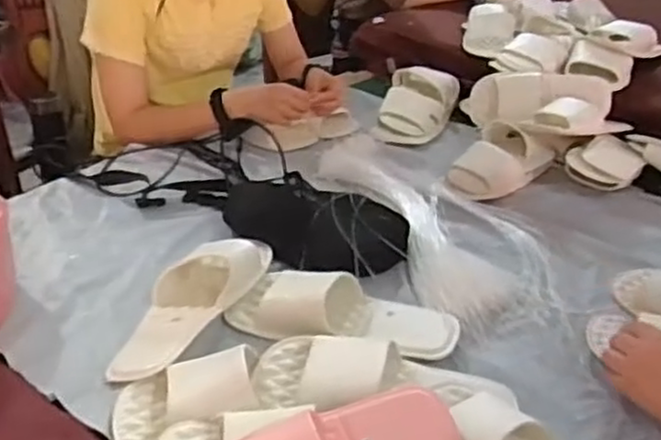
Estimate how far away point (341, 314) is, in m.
0.821
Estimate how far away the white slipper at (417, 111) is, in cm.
133.4
